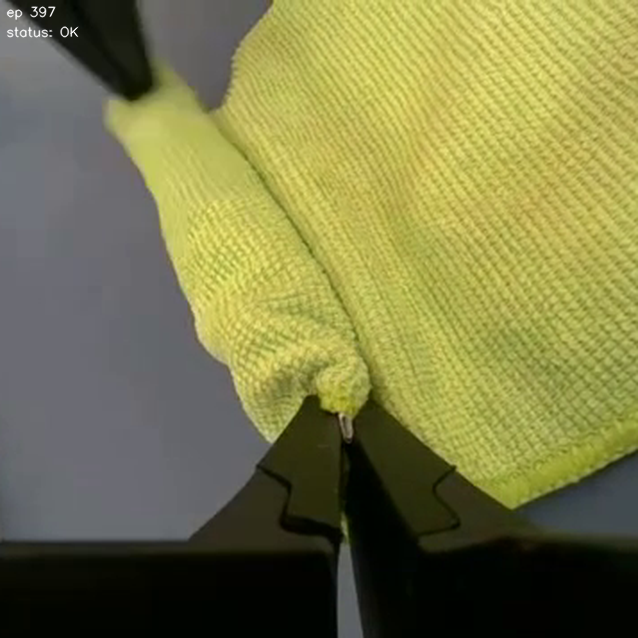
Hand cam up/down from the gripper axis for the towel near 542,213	Up.
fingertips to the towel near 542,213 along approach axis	21 mm.
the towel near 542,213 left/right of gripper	Right.
